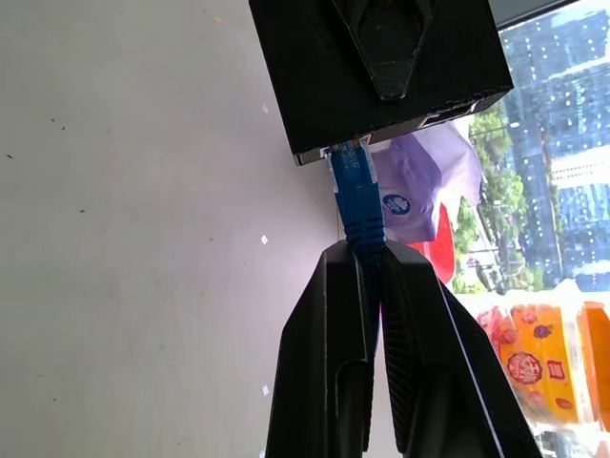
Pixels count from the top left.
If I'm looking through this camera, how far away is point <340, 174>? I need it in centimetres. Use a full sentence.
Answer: The distance from the camera to point <340, 174> is 8.7 centimetres.
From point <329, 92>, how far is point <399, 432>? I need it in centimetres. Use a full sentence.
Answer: Between point <329, 92> and point <399, 432>, the distance is 7.3 centimetres.
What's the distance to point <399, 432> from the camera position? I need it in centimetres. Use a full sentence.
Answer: The range from the camera to point <399, 432> is 7.2 centimetres.
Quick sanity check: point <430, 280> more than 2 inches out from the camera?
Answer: yep
